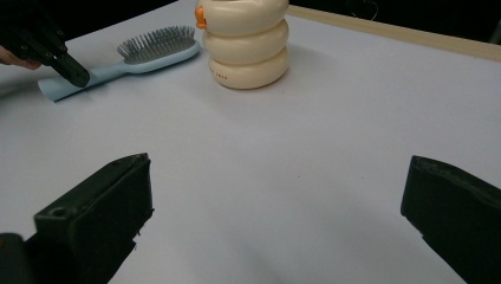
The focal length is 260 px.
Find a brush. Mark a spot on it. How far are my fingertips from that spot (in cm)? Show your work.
Where the fingertips would meet: pixel (270, 157), depth ≈ 11.2 cm
Brush: pixel (164, 46), depth ≈ 37.5 cm
Ahead = object depth - fingertip depth = 37.5 - 11.2 = 26.3 cm
Right of the fingertips ≈ -13.4 cm
Down from the fingertips ≈ -14.6 cm
Distance = sqrt(ahead^2 + right^2 + down^2) = sqrt(26.3^2 + (-13.4)^2 + (-14.6)^2) = 32.9 cm
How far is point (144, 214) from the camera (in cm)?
8.1
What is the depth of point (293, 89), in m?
0.304
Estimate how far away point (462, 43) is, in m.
0.371
